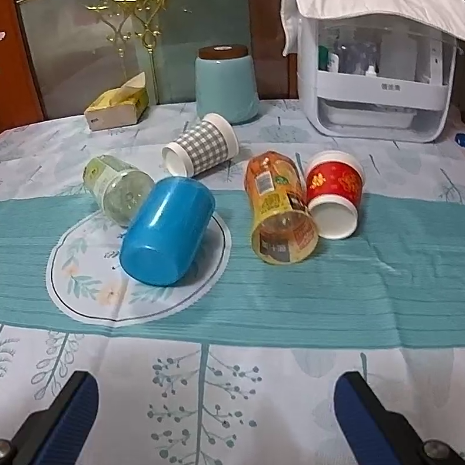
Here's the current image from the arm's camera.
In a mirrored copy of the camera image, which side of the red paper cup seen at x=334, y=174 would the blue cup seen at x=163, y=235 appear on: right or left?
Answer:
right
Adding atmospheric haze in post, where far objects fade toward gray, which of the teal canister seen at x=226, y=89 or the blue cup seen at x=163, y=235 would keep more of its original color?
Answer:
the blue cup
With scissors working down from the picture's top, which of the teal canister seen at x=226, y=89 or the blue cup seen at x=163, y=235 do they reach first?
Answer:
the teal canister
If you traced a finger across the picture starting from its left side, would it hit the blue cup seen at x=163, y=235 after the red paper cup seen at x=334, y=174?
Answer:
no
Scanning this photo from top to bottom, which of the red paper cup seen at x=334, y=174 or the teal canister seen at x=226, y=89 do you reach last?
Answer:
the red paper cup
